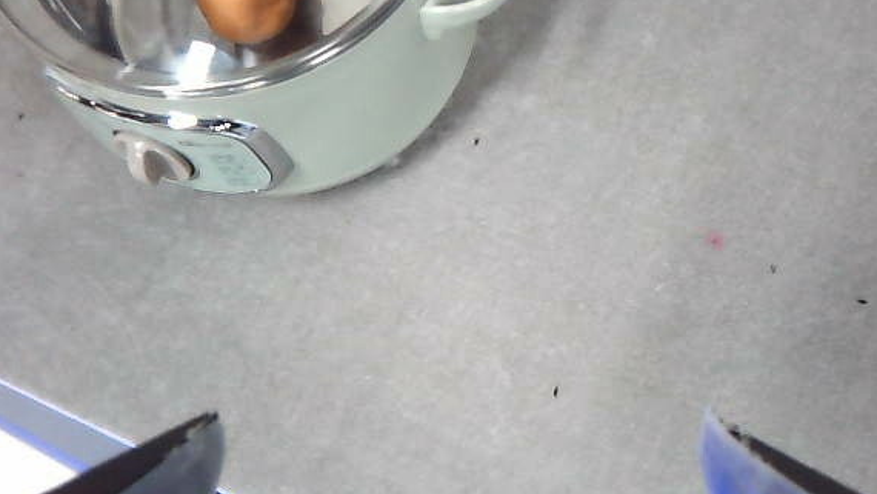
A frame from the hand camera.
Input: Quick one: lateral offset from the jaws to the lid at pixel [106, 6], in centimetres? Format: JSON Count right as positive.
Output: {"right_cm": -20.4}
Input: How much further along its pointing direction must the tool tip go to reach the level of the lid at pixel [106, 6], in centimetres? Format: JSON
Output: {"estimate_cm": 30.4}
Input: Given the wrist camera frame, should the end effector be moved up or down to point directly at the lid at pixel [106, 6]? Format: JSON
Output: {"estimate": "up"}
